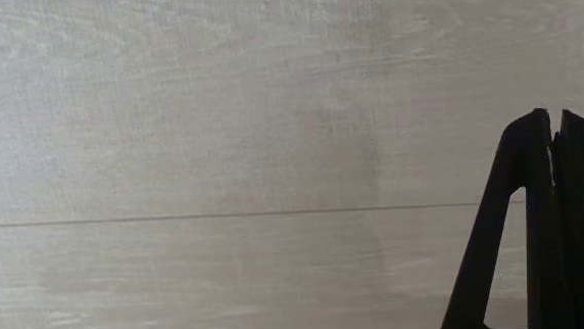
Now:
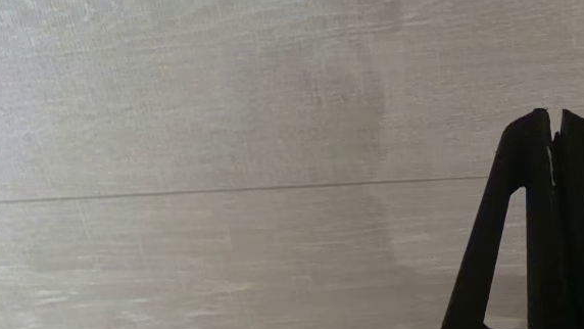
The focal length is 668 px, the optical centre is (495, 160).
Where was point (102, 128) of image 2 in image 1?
[124, 153]
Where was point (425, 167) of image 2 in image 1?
[428, 193]
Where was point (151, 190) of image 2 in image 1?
[167, 214]
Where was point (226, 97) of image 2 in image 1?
[242, 125]
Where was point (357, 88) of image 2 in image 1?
[366, 117]
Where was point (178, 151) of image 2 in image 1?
[194, 176]
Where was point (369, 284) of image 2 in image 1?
[372, 308]
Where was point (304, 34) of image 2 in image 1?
[318, 66]
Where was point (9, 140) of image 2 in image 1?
[35, 164]
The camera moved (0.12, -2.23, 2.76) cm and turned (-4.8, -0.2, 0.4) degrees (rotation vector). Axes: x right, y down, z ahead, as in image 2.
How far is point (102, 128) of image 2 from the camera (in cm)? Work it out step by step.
In image 1: (124, 153)
Lens distortion: small
Without the rotation = (124, 153) rotated by (4.8, 0.2, -0.4) degrees = (125, 100)
Shift in y = 100 - 128 = -28 px
Pixels from centre = 100 - 160 = -60 px
Depth = (focal length × move down - pixels from centre × move ahead) / shift = (668 × (-2.23) - (-60) × 2.76) / (-28) = (-1489.64 - (-165.6)) / (-28) = -1324.04 / (-28) = 47.3 cm
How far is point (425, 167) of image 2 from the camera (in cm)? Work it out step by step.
In image 1: (428, 193)
Lens distortion: small
Without the rotation = (428, 193) rotated by (4.8, 0.2, -0.4) degrees = (430, 137)
Shift in y = 137 - 167 = -30 px
Pixels from centre = 137 - 160 = -23 px
Depth = (focal length × move down - pixels from centre × move ahead) / shift = (668 × (-2.23) - (-23) × 2.76) / (-30) = (-1489.64 - (-63.48)) / (-30) = -1426.16 / (-30) = 47.5 cm
